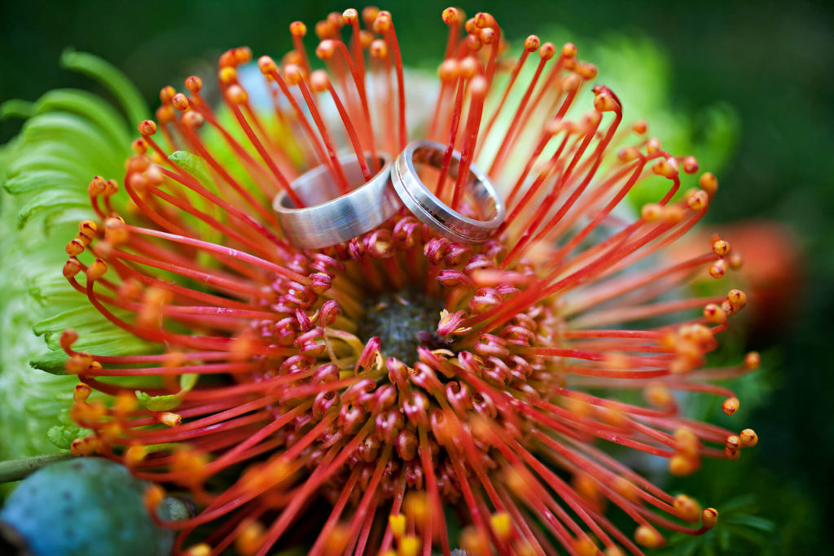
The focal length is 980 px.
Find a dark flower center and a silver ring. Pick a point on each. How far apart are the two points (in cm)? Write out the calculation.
Dark flower center: pixel (402, 322), depth ≈ 18.5 cm
Silver ring: pixel (335, 206), depth ≈ 17.1 cm
Offset in the image plane ≈ 2.4 cm
Depth offset = 18.5 − 17.1 = 1.4 cm
Straight-line distance = √(offset in the image plane² + depth offset²) = √(2.4² + 1.4²) = 2.8 cm
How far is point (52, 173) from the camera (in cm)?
17.9
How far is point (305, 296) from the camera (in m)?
0.18
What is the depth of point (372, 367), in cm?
17.6
